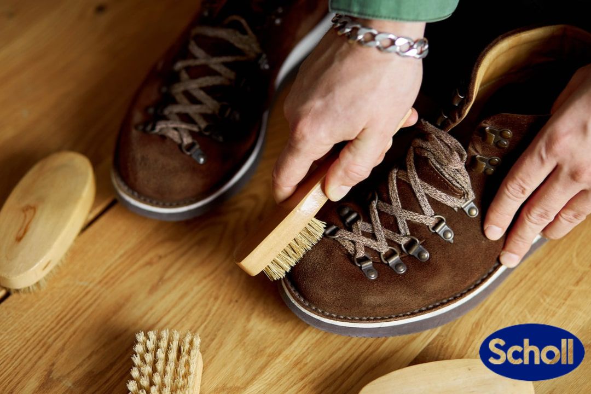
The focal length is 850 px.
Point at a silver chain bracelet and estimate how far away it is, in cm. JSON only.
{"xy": [379, 38], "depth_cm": 53.5}
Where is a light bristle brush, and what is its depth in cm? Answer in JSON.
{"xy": [289, 227], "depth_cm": 59.9}
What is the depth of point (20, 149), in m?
0.774
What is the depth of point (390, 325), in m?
0.629
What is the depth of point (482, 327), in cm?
64.7
